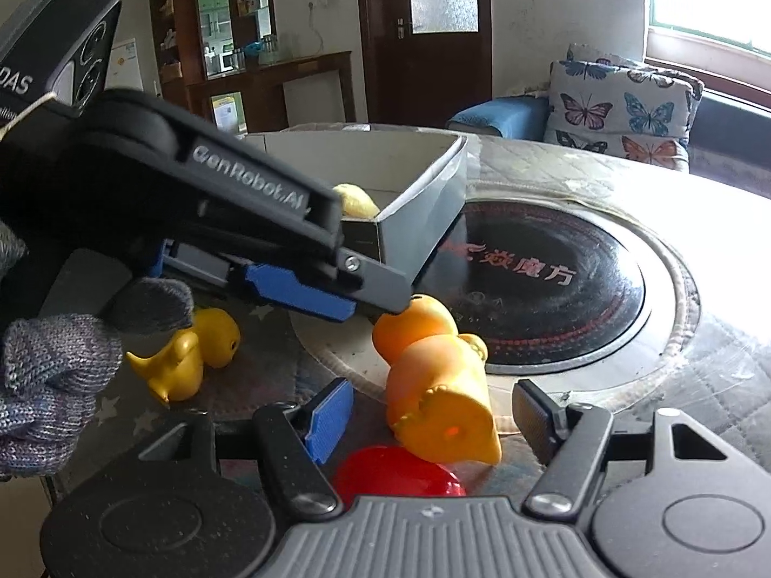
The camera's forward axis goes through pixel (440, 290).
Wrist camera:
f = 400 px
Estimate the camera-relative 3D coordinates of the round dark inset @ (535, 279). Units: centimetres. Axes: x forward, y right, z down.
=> 29.5, 7.8, -0.7
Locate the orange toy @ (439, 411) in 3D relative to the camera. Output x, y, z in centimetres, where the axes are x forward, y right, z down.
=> 14.3, 0.3, 4.5
